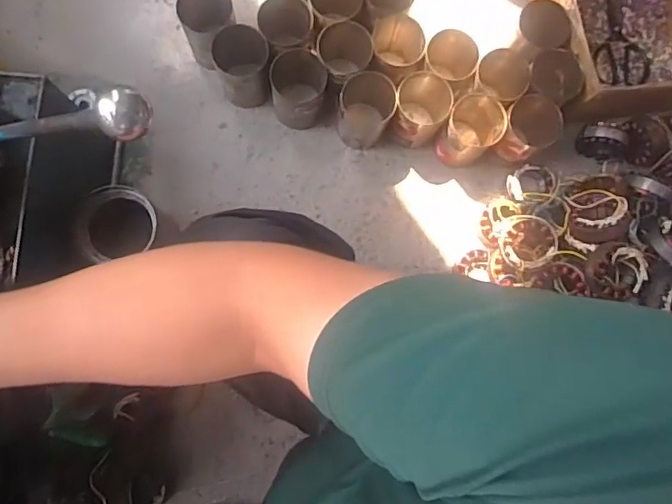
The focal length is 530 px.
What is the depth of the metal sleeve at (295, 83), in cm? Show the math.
Opposite edges: (298, 48), (298, 129)
Actual size ≈ 14.2 cm
Size in the image = 129 - 48 = 81 px
Distance = focal length · actual size / size in the image = 530 · 14.2 / 81 = 92.9 cm
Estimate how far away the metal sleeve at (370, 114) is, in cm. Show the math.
Opposite edges: (366, 70), (366, 149)
Actual size ≈ 13.9 cm
Size in the image = 149 - 70 = 79 px
Distance = focal length · actual size / size in the image = 530 · 13.9 / 79 = 93.3 cm
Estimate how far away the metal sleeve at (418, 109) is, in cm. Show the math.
Opposite edges: (419, 70), (419, 146)
Actual size ≈ 13.6 cm
Size in the image = 146 - 70 = 76 px
Distance = focal length · actual size / size in the image = 530 · 13.6 / 76 = 94.8 cm
